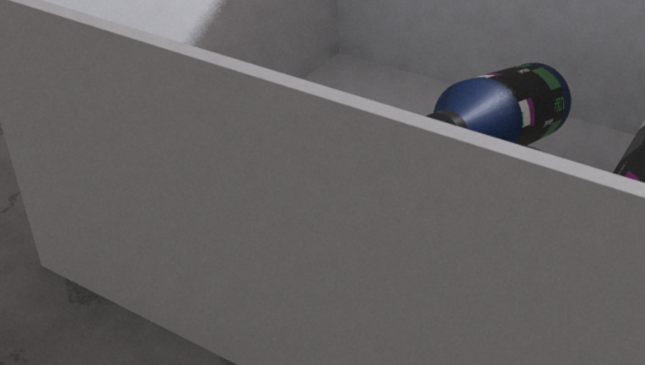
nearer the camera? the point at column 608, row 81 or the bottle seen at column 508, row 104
The closer one is the bottle seen at column 508, row 104.

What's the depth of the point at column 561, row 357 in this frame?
404mm, roughly.

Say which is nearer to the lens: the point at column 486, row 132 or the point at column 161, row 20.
I'd say the point at column 486, row 132.

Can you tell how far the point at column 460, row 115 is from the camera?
Its depth is about 571mm.

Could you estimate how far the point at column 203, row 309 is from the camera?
557mm from the camera.

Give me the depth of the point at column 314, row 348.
511mm.

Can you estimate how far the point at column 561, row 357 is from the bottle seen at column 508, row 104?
approx 227mm

